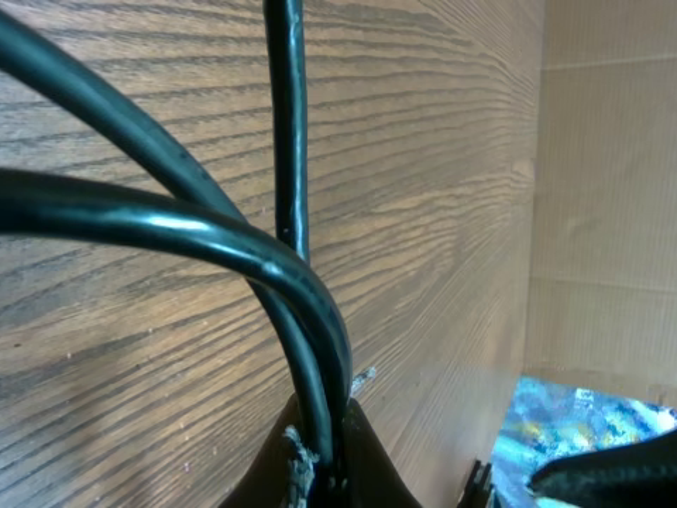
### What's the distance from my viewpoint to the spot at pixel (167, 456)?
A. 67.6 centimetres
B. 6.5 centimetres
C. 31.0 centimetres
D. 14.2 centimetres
D.

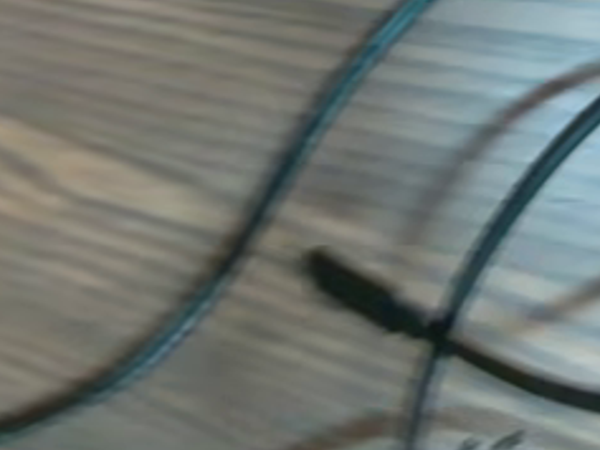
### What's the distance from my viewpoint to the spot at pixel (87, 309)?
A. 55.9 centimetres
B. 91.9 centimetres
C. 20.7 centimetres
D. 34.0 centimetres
C.

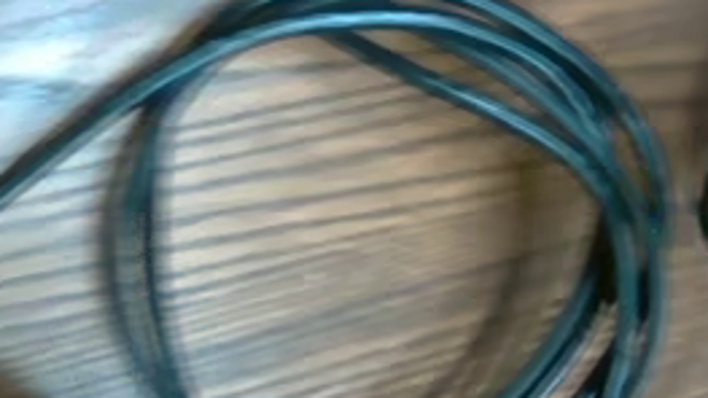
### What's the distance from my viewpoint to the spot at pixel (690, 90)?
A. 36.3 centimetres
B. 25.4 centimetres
B.

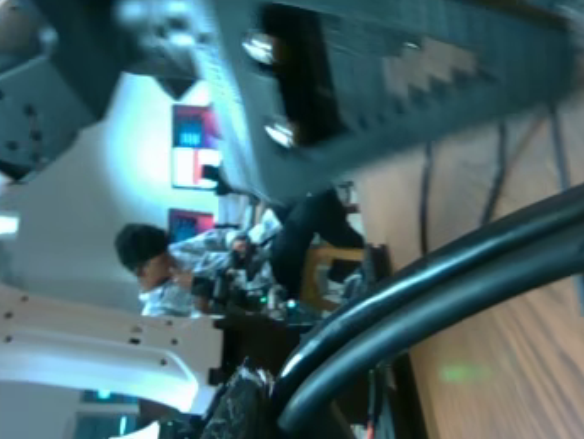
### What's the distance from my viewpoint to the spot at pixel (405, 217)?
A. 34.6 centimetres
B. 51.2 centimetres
B.

